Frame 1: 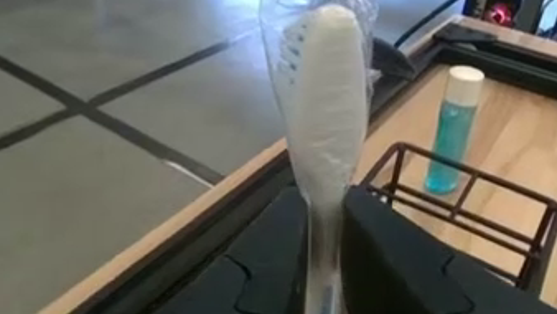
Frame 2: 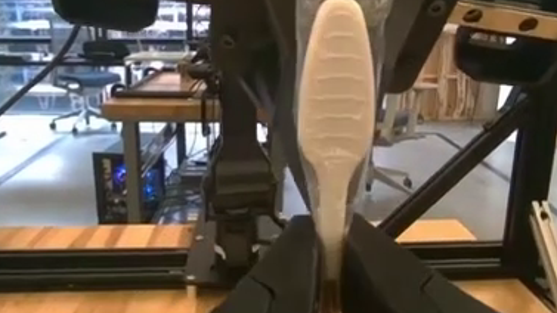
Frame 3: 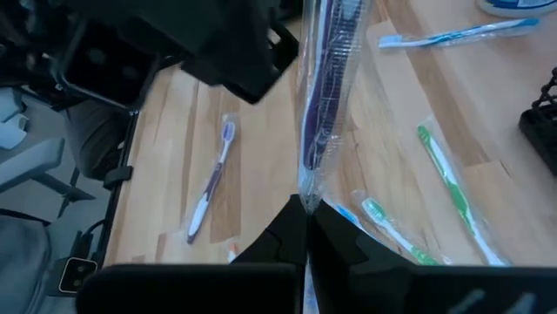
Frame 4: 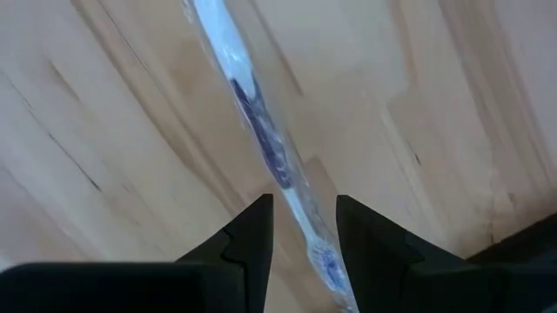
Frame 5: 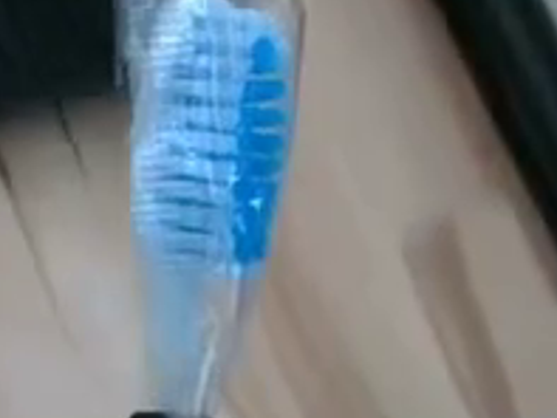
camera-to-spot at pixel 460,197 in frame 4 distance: 0.16m.
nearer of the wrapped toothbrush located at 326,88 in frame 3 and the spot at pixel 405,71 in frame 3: The wrapped toothbrush located at 326,88 in frame 3.
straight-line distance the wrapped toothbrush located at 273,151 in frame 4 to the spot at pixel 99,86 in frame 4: 0.09m.
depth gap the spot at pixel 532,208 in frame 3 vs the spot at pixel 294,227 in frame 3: 0.19m.
